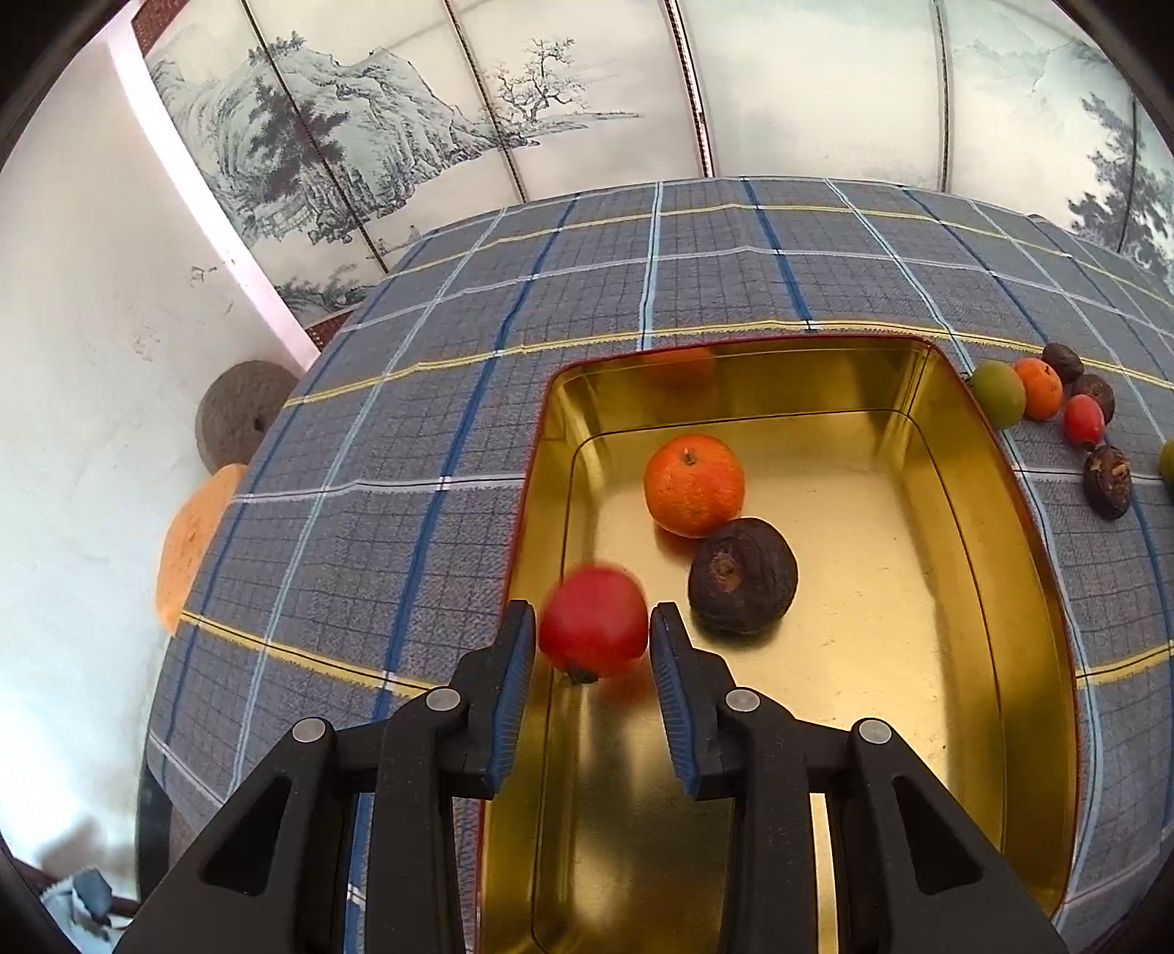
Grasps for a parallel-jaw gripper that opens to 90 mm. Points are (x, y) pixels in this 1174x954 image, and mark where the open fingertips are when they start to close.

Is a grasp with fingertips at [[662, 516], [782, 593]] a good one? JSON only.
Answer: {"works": false, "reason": "too_narrow"}

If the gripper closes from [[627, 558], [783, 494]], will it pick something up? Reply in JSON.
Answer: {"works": true}

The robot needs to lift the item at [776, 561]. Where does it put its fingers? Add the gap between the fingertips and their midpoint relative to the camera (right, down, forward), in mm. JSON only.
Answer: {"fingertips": [[654, 572], [777, 518]], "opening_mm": 54, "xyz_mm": [50, 19, 168]}

